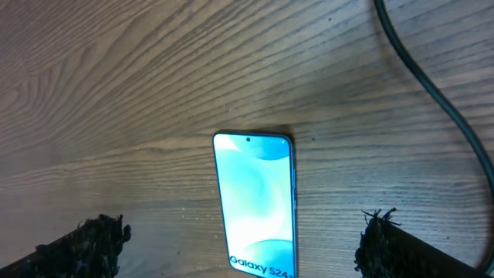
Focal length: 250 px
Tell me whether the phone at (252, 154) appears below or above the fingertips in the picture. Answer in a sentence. The phone at (252, 154) appears above the fingertips in the picture.
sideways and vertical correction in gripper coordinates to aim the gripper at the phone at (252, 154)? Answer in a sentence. It's 0.6 cm right and 3.3 cm down in the gripper's frame.
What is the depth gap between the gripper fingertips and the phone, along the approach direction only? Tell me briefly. About 12.1 cm along the axis.
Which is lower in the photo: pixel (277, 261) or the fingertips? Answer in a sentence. Pixel (277, 261) is lower in the photo.
